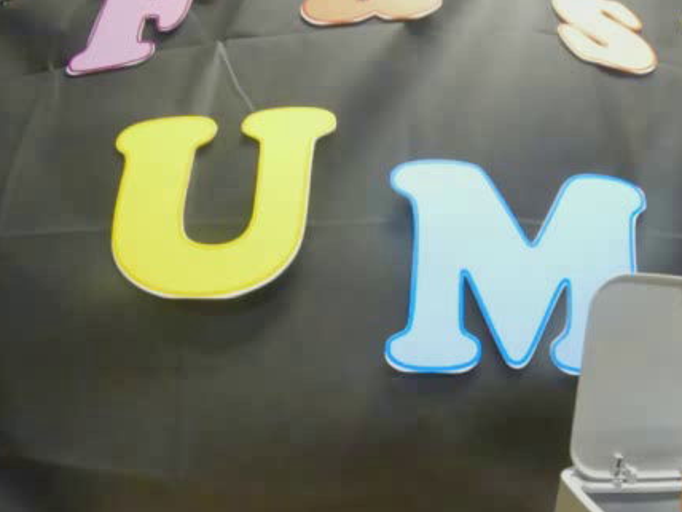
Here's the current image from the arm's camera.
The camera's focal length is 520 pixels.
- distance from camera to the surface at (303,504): 66.7 centimeters
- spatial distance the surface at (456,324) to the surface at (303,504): 37.9 centimeters
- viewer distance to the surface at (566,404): 67.2 centimeters
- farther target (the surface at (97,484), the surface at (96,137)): the surface at (96,137)
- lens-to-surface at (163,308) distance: 73.1 centimeters
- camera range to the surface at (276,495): 67.1 centimeters
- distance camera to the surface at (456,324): 69.0 centimeters
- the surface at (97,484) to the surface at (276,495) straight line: 30.7 centimeters
